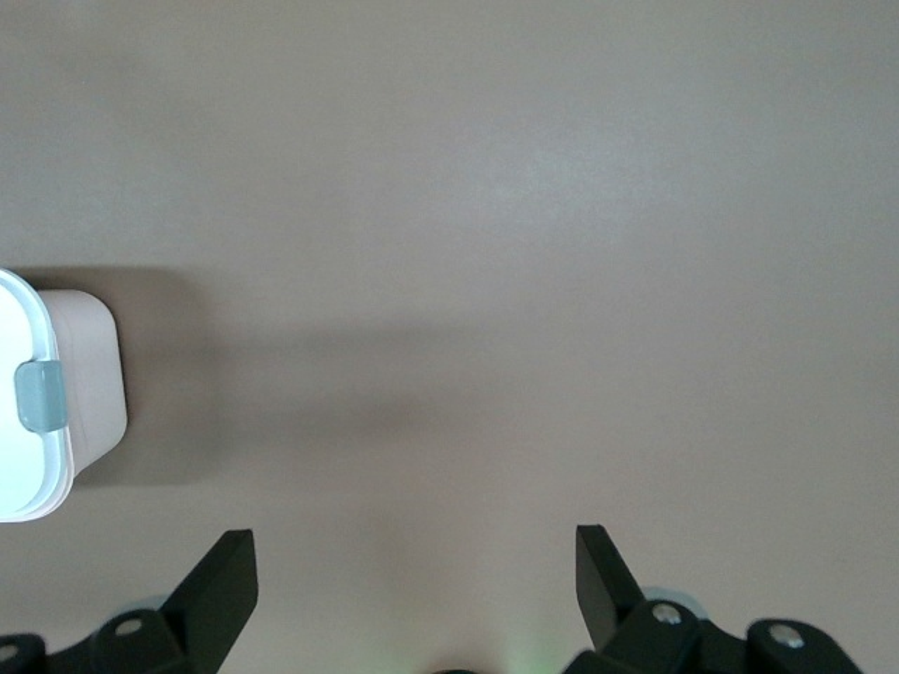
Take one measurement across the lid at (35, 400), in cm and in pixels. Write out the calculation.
Actual size ≈ 22.1 cm
Edges: (35, 292), (35, 517)
Size in pixels = 517 − 292 = 225 px
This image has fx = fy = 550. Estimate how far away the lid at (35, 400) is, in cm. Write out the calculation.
Distance from the camera = focal length × actual size / size in pixels = 550 × 22.1 / 225 = 54.0 cm
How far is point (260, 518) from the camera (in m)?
0.673
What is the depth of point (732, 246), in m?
0.591
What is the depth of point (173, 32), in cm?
57.1
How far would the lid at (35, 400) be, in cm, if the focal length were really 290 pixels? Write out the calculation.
Distance from the camera = focal length × actual size / size in pixels = 290 × 22.1 / 225 = 28.5 cm
